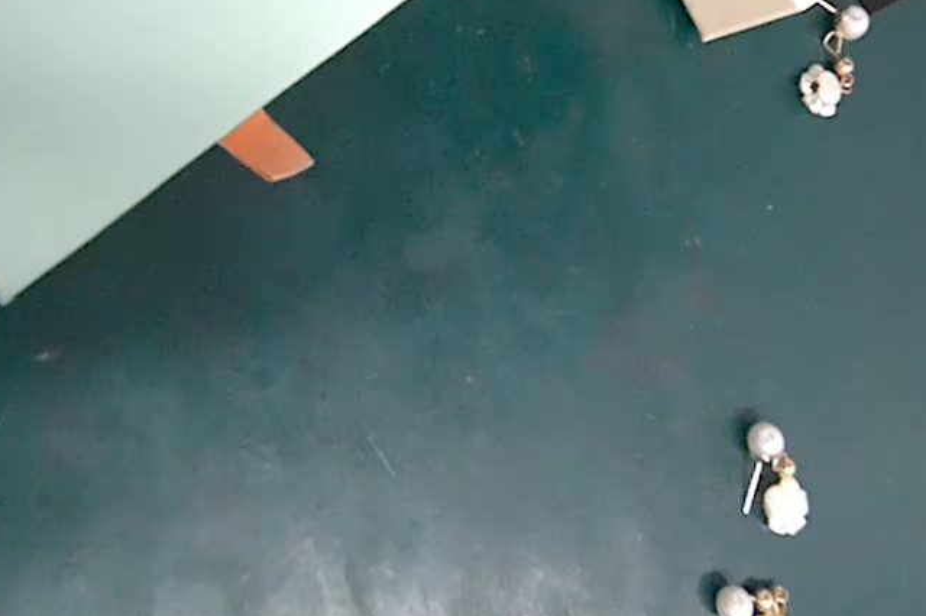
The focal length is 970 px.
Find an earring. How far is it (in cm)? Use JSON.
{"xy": [829, 81], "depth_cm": 23.4}
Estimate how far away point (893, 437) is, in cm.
23.6
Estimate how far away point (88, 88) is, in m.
0.140
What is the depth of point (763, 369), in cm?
22.4
